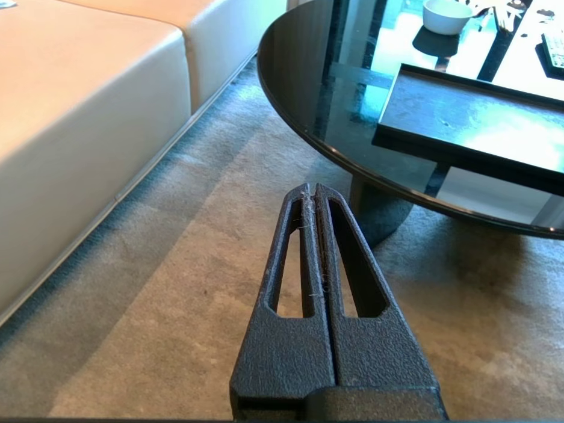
Input: Which of the spot at (x=97, y=60) and the spot at (x=116, y=234) is the camera farther from?
Output: The spot at (x=116, y=234).
Input: Camera-to-spot at (x=210, y=31) range, in centimeters?
Output: 110.0 centimetres.
Input: Distance from camera to the spot at (x=416, y=17): does it exceed 200 centimetres? (Y/N)
Output: N.
Input: For this photo, is the spot at (x=558, y=108) or the spot at (x=396, y=273) closer to the camera?
Output: The spot at (x=558, y=108).
Input: What is the direct line distance between the spot at (x=116, y=234) and the spot at (x=209, y=309), in centimeters?
Output: 33.9 centimetres.
Input: What is the Euclidean distance between the spot at (x=416, y=17) and the spot at (x=97, y=60), in centimeters?
Output: 78.1 centimetres.
Input: Now find how far the spot at (x=558, y=108) is from the spot at (x=396, y=273). [centimeters]
Output: 49.3 centimetres.
